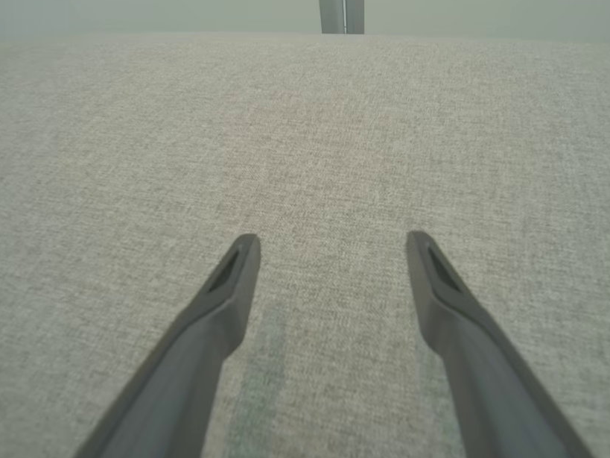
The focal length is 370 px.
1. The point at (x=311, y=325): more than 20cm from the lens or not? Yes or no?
no
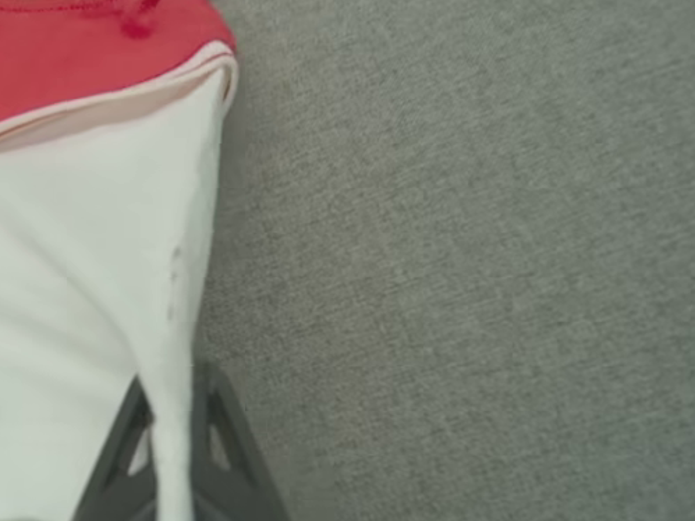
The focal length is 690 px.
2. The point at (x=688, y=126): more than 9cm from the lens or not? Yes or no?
yes
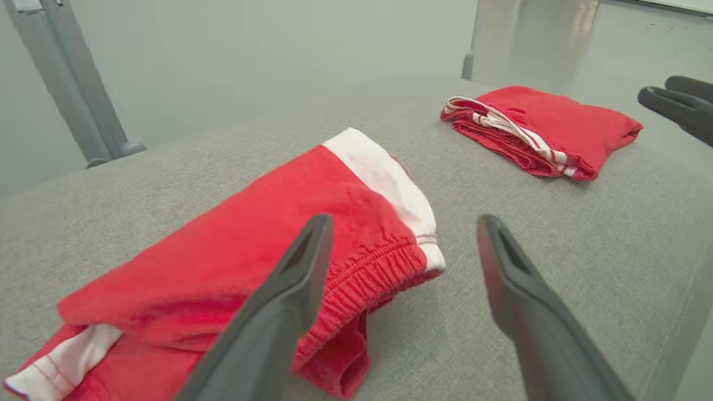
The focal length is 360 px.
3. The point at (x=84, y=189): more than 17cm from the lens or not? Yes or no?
yes
